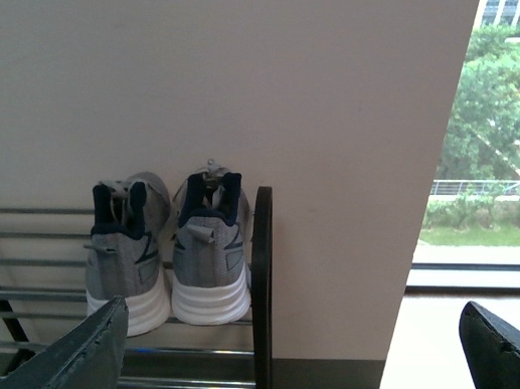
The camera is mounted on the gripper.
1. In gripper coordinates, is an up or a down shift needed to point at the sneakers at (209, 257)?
down
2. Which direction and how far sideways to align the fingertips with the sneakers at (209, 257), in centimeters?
left by 5.6 cm
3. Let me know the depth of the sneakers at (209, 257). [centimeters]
36.6 cm
